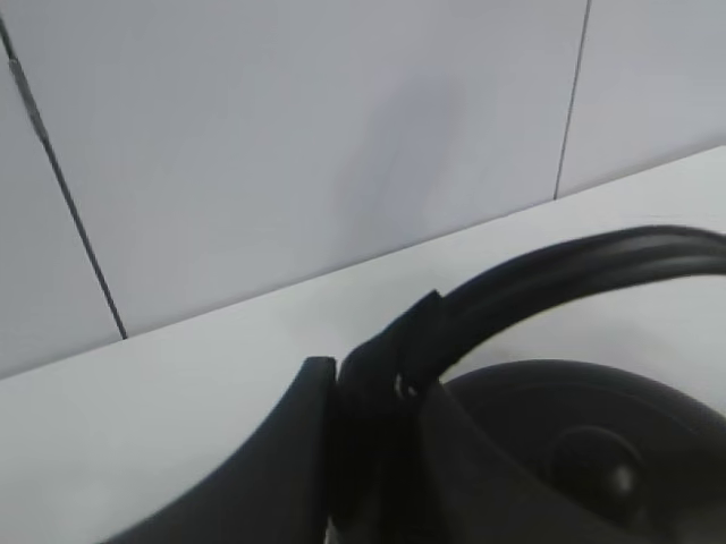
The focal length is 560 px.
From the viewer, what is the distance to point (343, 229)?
19.07 inches

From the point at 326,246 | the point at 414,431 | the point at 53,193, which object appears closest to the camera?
the point at 414,431

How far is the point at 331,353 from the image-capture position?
41.4 centimetres

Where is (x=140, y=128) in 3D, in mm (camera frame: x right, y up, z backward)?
(-142, 77, -364)

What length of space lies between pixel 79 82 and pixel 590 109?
438 millimetres

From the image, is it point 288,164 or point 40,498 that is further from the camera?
point 288,164

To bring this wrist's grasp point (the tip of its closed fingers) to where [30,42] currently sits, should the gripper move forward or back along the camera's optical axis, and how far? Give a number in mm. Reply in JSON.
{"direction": "forward", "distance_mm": 191}

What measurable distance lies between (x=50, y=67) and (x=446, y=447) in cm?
33.5

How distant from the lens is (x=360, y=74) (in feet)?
1.348

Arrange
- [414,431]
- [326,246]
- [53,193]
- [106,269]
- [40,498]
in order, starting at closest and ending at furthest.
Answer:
[414,431] → [40,498] → [53,193] → [106,269] → [326,246]

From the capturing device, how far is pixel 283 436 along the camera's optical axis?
8.3 cm

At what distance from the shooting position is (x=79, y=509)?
0.323 m

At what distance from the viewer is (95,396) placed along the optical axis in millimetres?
396

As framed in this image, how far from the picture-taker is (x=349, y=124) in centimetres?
43.0

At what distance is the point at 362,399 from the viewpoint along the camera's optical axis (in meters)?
0.098

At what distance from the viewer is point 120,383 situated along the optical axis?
405 mm

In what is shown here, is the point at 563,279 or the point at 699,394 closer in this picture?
the point at 563,279

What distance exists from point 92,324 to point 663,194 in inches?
21.41

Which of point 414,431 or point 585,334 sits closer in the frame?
point 414,431

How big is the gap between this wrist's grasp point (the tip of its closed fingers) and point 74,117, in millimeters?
303

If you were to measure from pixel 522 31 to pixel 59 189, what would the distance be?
364 mm

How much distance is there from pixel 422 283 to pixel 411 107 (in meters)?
0.147

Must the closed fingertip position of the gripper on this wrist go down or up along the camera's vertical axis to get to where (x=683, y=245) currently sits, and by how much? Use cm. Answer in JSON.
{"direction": "up", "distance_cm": 3.2}

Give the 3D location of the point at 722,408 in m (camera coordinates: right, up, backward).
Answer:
(0.219, -0.098, -0.343)

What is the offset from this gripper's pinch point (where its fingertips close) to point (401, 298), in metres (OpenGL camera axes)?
(0.034, -0.011, -0.343)

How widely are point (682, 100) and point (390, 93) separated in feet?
1.162

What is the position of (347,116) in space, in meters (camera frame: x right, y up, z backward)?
(-0.010, 0.100, -0.425)
